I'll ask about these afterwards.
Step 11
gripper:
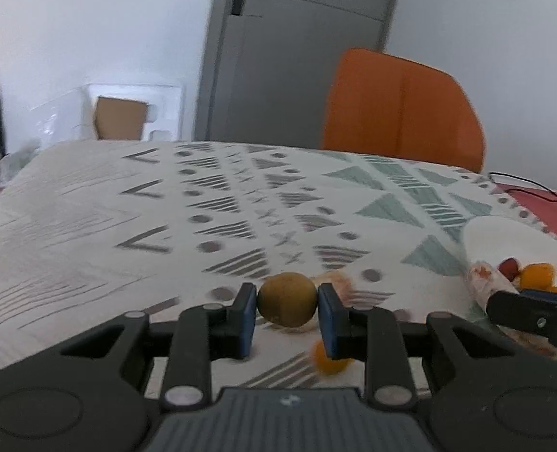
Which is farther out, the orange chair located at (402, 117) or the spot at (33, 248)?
orange chair located at (402, 117)
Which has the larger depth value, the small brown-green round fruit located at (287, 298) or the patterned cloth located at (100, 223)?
patterned cloth
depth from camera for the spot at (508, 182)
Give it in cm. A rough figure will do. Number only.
66
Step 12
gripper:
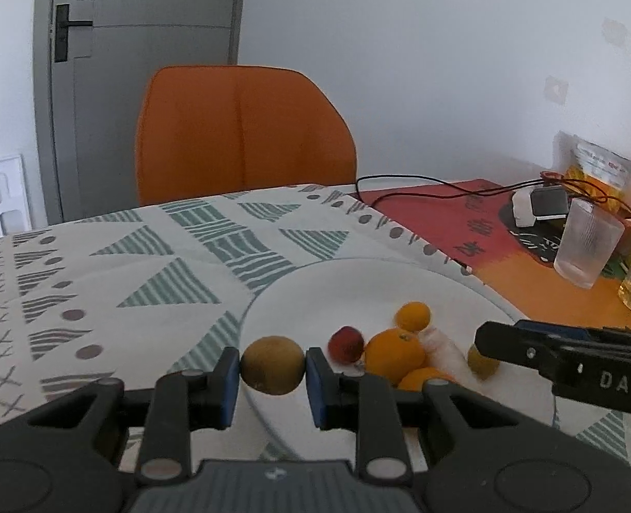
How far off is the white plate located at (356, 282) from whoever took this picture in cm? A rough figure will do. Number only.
29
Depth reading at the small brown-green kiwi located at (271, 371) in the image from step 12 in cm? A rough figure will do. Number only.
14
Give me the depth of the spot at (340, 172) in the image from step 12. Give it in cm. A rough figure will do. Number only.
80
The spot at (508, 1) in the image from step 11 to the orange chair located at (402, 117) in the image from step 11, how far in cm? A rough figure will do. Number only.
70
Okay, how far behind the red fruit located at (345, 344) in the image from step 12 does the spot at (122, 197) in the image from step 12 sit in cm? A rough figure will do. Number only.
124
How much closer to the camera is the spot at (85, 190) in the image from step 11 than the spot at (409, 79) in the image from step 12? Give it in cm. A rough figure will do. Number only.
62
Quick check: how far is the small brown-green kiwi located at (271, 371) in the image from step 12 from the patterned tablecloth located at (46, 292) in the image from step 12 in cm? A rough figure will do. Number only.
23
